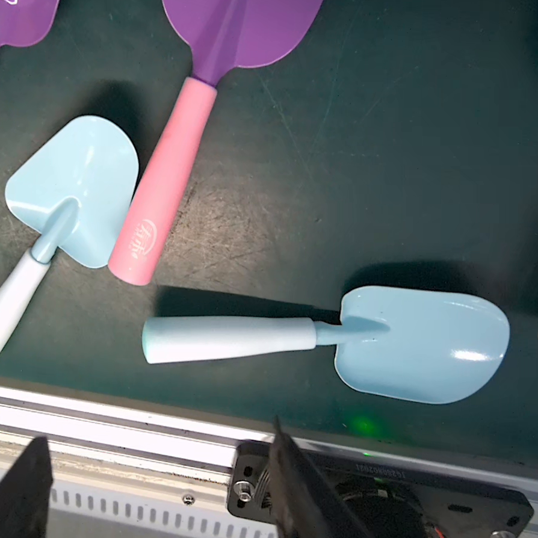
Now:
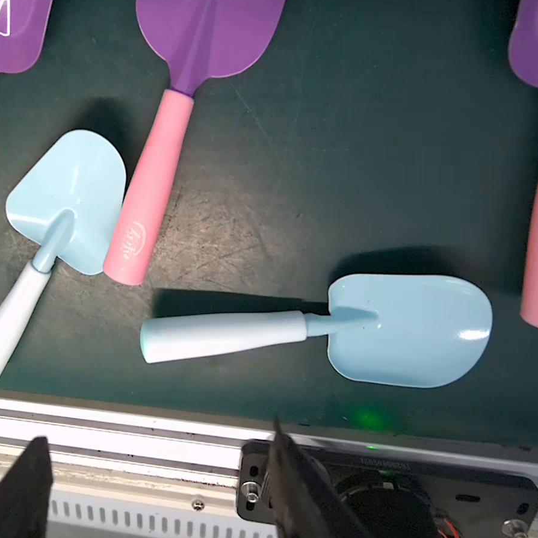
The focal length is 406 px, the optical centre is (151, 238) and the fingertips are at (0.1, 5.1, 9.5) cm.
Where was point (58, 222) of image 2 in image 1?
[60, 210]
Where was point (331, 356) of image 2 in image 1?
[337, 365]
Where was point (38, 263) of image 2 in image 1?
[38, 253]
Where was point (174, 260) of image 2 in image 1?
[182, 257]
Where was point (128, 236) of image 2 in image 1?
[138, 234]
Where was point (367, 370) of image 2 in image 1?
[374, 382]
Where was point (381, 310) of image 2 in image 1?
[394, 323]
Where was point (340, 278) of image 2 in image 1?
[355, 288]
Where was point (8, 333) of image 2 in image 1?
[3, 322]
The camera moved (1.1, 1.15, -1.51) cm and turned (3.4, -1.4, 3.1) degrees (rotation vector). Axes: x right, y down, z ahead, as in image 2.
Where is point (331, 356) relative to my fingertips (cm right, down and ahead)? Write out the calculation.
In image 1: (337, 365)
Lens distortion: small
Corrected for the turn = (337, 365) rotated by (-3.4, 1.4, -3.1) degrees = (361, 383)
Shift in x = 361 - 331 = 30 px
Pixels from centre = 361 - 151 = 210 px
Depth = (focal length · move right - pixels from centre · move ahead) / shift = (406 · 1.1 - 210 · (-1.51)) / 30 = (446.6 - (-317.1)) / 30 = 763.7 / 30 = 25.5 cm
Right of the camera ≈ 11.3 cm
Down from the camera ≈ 6.9 cm
Offset = (right, down, depth) - fingertips = (11.3, 6.9, 25.5) - (0.1, 5.1, 9.5) = (11.2, 1.8, 16.0) cm
Between the fingers? no
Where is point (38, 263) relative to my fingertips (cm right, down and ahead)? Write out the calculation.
In image 1: (38, 253)
Lens distortion: small
Corrected for the turn = (38, 253) rotated by (-3.4, 1.4, -3.1) degrees = (50, 283)
Shift in y = 283 - 263 = 20 px
Pixels from centre = 283 - 238 = 45 px
Depth = (focal length · move down - pixels from centre · move ahead) / shift = (406 · 1.15 - 45 · (-1.51)) / 20 = (466.9 - (-67.95)) / 20 = 534.85 / 20 = 26.7 cm
Right of the camera ≈ -7.5 cm
Down from the camera ≈ 1.5 cm
Offset = (right, down, depth) - fingertips = (-7.5, 1.5, 26.7) - (0.1, 5.1, 9.5) = (-7.6, -3.6, 17.2) cm
Between the fingers? no
